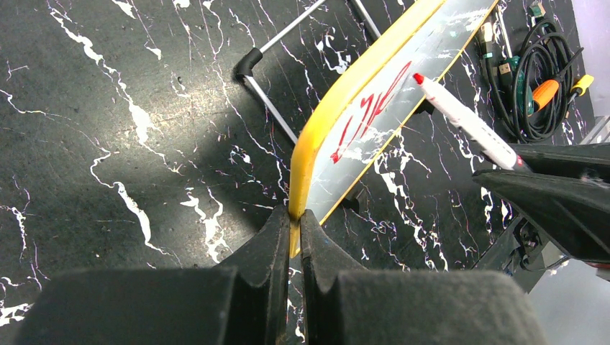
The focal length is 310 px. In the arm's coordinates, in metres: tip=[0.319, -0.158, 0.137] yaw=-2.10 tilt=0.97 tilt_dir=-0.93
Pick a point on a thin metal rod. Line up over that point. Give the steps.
Thin metal rod: pixel (259, 91)
Spot straight below the gripper: (223, 195)
Offset right in the picture ≈ 0.030 m
Offset up in the picture ≈ 0.088 m
Picture right, in the arm's axes = (cos(yaw), sin(yaw)) = (cos(-2.10), sin(-2.10)) = (-0.505, -0.863)
Picture up, in the arm's axes = (-sin(yaw), cos(yaw)) = (0.863, -0.505)
Move = offset right × picture right + offset up × picture up = 0.030 × (-0.505, -0.863) + 0.088 × (0.863, -0.505) = (0.061, -0.070) m
Goal = tip + move = (0.319, -0.158) + (0.061, -0.070) = (0.380, -0.228) m
Distance to move = √(0.061² + (-0.070)²) = 0.093 m
Lined up to begin with (within 0.02 m)? 0.093 ≥ 0.02, so no
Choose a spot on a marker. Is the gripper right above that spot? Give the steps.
Marker: pixel (501, 154)
Spot straight below the gripper: (223, 195)
Offset right in the picture ≈ 0.094 m
Offset up in the picture ≈ 0.028 m
Picture right, in the arm's axes = (cos(yaw), sin(yaw)) = (cos(-2.10), sin(-2.10)) = (-0.505, -0.863)
Picture up, in the arm's axes = (-sin(yaw), cos(yaw)) = (0.863, -0.505)
Move = offset right × picture right + offset up × picture up = 0.094 × (-0.505, -0.863) + 0.028 × (0.863, -0.505) = (-0.023, -0.095) m
Goal = tip + move = (0.319, -0.158) + (-0.023, -0.095) = (0.296, -0.253) m
Distance to move = √((-0.023)² + (-0.095)²) = 0.098 m
Lined up (within 0.02 m)? 0.098 ≥ 0.02, so no
